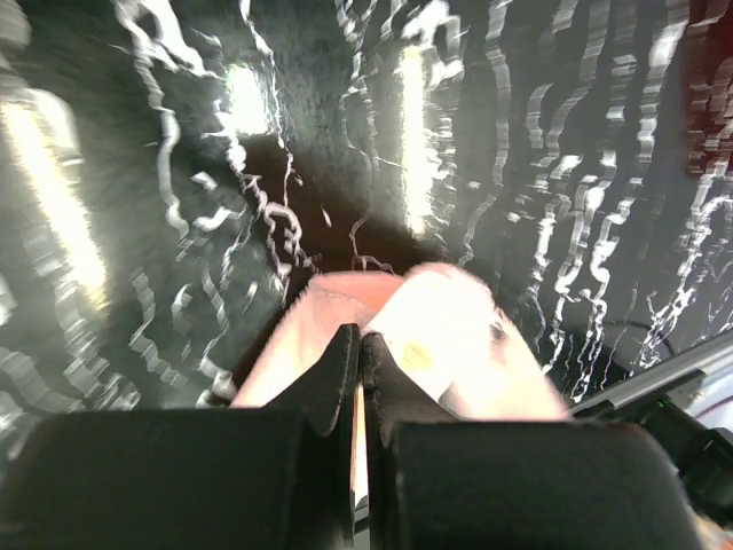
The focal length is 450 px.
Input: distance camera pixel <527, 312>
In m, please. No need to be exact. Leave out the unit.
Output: 0.38
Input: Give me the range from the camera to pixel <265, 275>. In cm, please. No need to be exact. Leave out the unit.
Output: 26
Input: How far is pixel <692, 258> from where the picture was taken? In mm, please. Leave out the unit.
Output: 458
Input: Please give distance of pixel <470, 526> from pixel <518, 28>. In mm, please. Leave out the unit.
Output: 285
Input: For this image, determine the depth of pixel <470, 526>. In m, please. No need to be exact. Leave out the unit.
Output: 0.03
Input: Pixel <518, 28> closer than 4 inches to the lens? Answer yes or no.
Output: no
